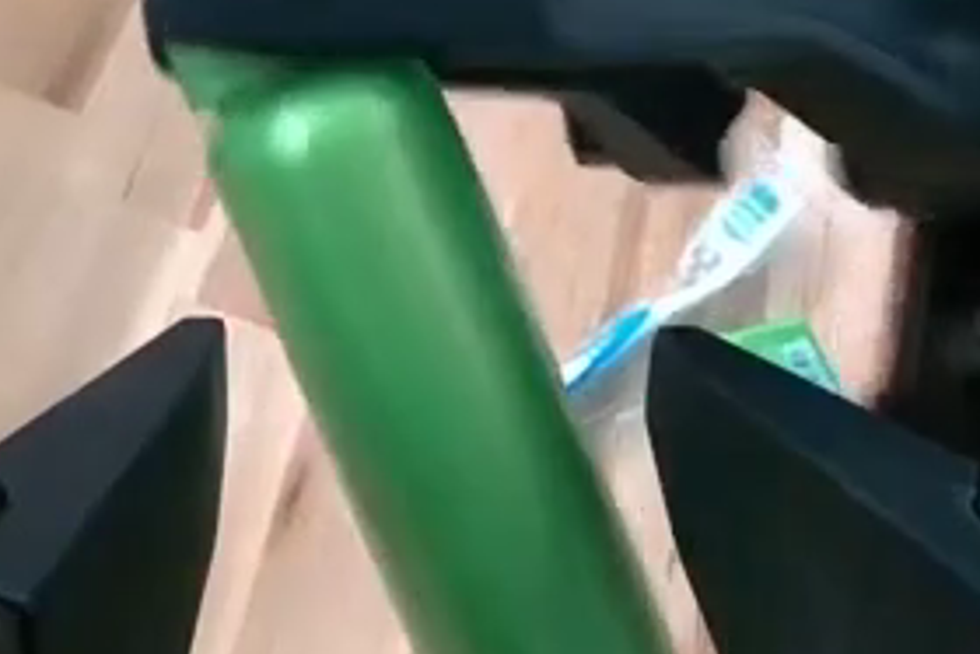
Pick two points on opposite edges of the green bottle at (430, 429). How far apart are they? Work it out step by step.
Real size ~ 2.2 cm
Edge pixels: (337, 469), (559, 375)
Size in the image = sqrt((559 - 337)**2 + (469 - 375)**2) = 241 px
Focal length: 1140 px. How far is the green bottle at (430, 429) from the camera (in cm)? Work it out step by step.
Depth = focal length * real size / size in the image = 1140 * 2.2 / 241 = 10.4 cm
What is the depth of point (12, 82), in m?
0.34
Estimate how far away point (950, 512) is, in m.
0.07
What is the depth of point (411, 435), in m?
0.10
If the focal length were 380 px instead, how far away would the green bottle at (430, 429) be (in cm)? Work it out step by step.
Depth = focal length * real size / size in the image = 380 * 2.2 / 241 = 3.5 cm
